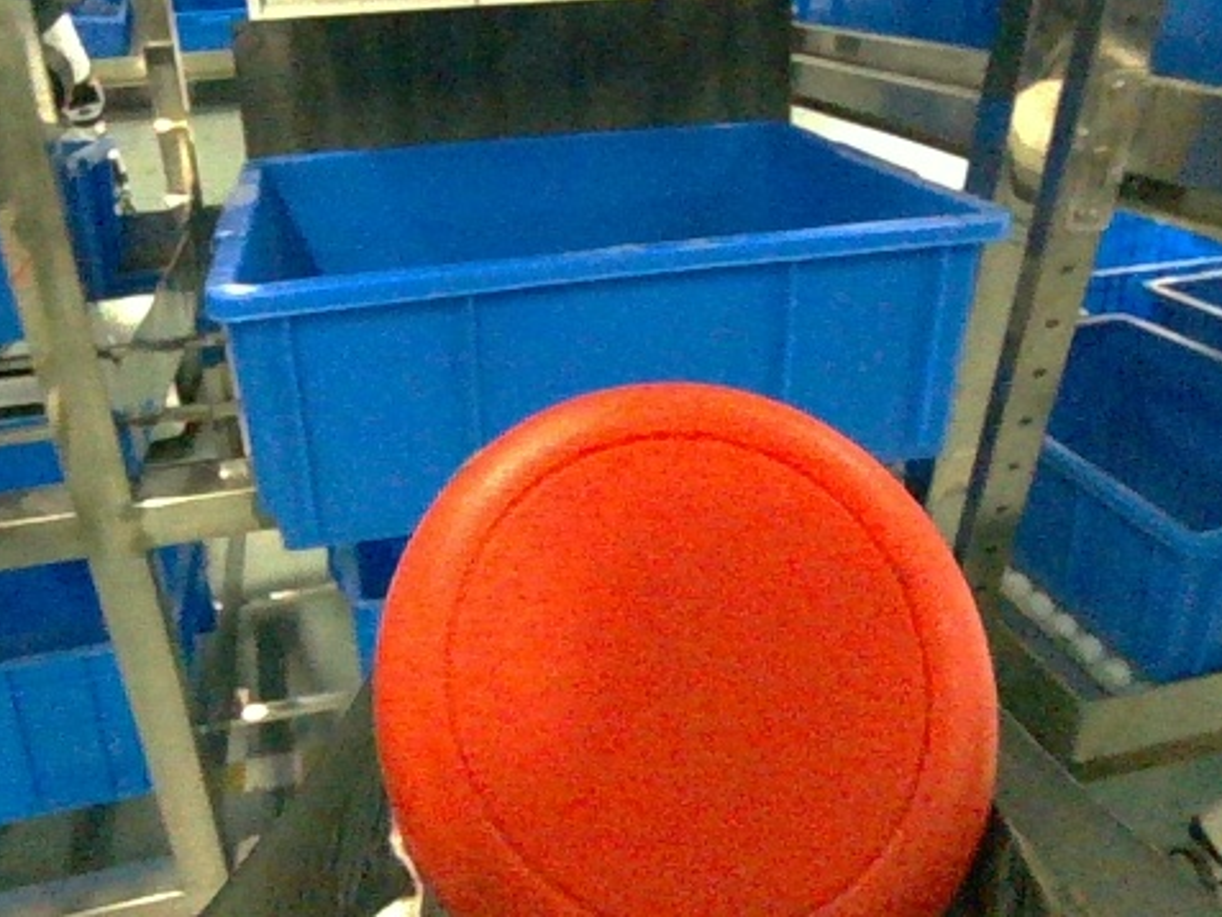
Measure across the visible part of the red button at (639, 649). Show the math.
Physical span: about 4.0 cm
Opposite edges: (377, 649), (987, 649)
Span in pixels = 987 - 377 = 610 px
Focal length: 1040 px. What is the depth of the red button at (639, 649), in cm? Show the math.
Depth = focal length * physical span / span in pixels = 1040 * 4.0 / 610 = 6.8 cm
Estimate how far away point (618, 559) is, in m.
0.066
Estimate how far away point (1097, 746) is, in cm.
91.5
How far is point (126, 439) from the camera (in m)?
0.672
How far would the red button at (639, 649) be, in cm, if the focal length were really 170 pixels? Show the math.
Depth = focal length * physical span / span in pixels = 170 * 4.0 / 610 = 1.1 cm
